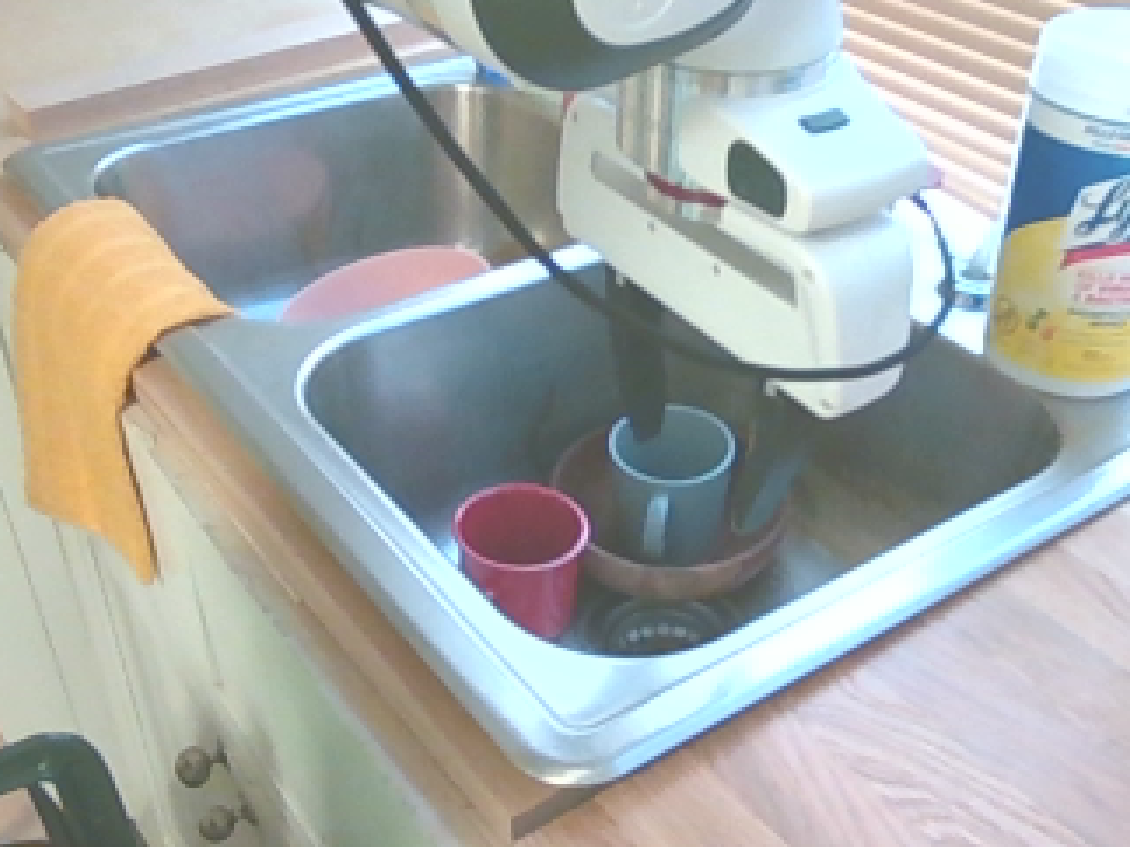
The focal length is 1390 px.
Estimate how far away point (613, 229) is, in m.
0.627
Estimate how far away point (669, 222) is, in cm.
58.7
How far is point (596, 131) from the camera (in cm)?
61.1
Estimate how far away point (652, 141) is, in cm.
53.3
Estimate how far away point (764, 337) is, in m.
0.558
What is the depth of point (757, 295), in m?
0.552
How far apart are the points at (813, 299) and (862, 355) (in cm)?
2.9
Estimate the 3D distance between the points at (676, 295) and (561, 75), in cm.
17.2
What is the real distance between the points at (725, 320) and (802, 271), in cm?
6.2
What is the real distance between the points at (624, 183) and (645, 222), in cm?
2.2
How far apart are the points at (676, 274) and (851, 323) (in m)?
0.105
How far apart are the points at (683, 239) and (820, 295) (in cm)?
9.2
